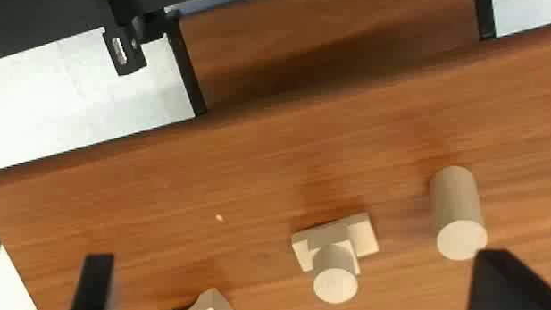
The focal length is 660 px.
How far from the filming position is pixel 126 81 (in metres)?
1.425

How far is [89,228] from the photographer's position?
0.542m

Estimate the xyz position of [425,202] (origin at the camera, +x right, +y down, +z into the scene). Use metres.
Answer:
(0.112, 0.037, 0.516)

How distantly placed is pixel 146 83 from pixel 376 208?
0.993 meters

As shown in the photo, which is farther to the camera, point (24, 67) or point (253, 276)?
point (24, 67)

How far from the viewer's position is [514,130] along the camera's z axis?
0.489m

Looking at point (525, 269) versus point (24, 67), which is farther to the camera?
point (24, 67)

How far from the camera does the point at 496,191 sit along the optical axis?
51.0 centimetres

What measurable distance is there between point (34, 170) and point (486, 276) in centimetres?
44.7

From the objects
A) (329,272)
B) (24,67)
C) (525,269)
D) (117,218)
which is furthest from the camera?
(24,67)

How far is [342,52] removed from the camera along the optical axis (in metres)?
0.949

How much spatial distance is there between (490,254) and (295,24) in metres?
0.799

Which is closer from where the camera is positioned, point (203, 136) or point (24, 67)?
point (203, 136)

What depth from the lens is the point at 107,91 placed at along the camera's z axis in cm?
143.3

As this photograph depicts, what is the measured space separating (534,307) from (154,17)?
454 millimetres

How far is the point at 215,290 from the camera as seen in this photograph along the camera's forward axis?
1.837 ft

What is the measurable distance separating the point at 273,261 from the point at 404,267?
104 mm

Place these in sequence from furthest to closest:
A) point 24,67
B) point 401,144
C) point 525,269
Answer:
point 24,67 → point 401,144 → point 525,269

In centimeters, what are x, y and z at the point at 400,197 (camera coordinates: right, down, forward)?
(9.4, 3.3, 51.5)

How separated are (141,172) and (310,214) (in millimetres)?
138

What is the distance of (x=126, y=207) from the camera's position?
1.739 ft

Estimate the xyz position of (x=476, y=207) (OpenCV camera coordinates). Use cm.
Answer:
(13.5, 3.7, 46.8)

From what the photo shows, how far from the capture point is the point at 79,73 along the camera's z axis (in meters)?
1.418
